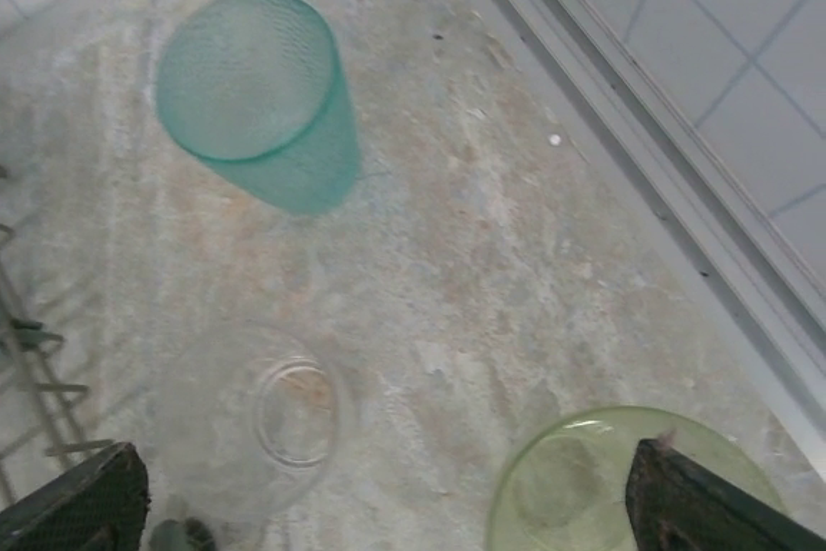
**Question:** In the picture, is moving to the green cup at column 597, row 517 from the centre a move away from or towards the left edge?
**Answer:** Away from.

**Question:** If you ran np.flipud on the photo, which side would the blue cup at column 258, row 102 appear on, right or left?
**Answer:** Left.

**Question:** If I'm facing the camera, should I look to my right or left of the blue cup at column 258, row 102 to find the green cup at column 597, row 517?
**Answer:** Left.

